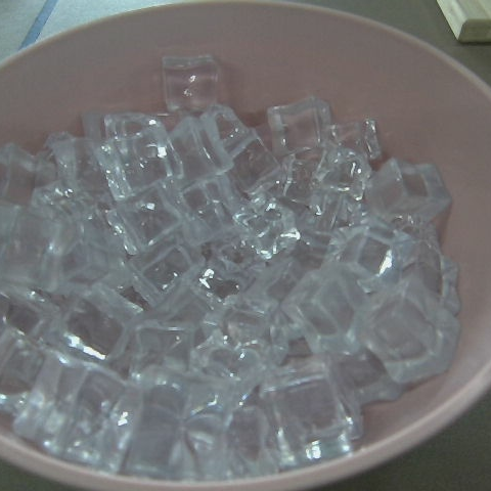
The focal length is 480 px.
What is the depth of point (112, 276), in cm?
17.3
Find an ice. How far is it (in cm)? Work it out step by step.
Position in the image: (188, 76)
Endpoints: (189, 56), (192, 110)
Size in the image = √((192 − 189)² + (110 − 56)²) = 54 px
Real size ≈ 2.4 cm
Distance from the camera = focal length × real size ÷ size in the image = 480 × 2.4 ÷ 54 = 21.3 cm
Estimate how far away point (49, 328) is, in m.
0.15
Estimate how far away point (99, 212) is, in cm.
18.2
